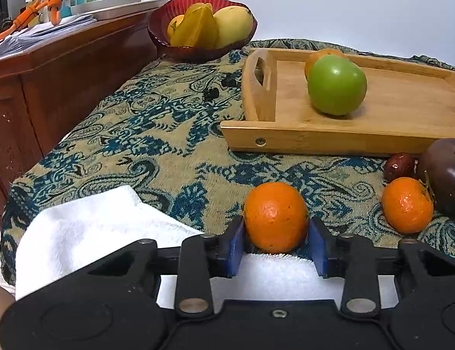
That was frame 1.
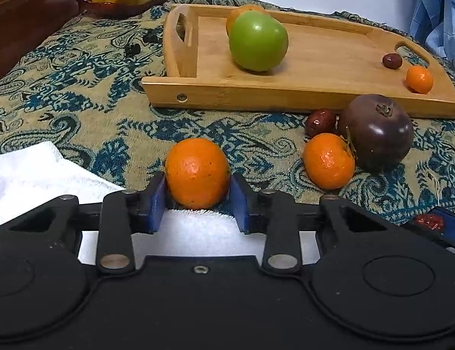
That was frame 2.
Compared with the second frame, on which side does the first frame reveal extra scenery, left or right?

Left.

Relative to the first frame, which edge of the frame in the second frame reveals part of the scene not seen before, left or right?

Right.

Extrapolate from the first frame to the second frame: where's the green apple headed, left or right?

Left.

